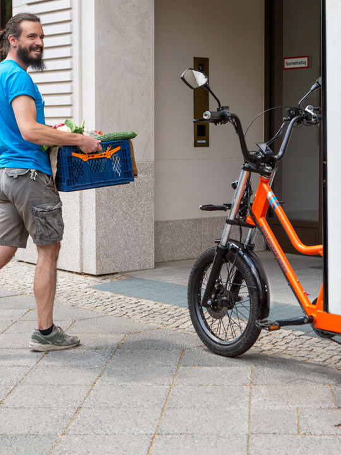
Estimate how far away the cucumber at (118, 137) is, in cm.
497.3
